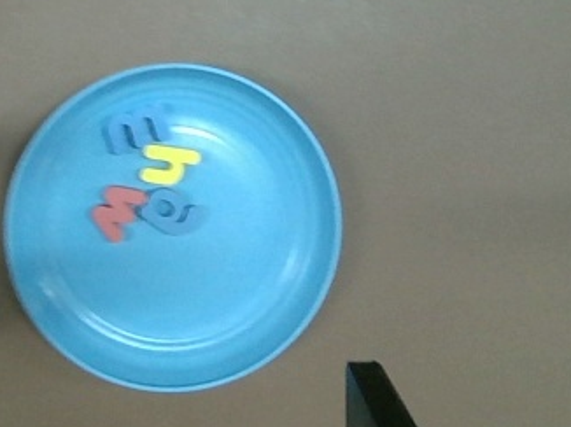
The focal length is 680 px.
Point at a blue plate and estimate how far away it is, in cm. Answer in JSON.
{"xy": [172, 221], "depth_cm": 41.4}
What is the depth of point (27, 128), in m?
0.41
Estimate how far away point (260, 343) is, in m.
0.41
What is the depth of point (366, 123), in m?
0.43
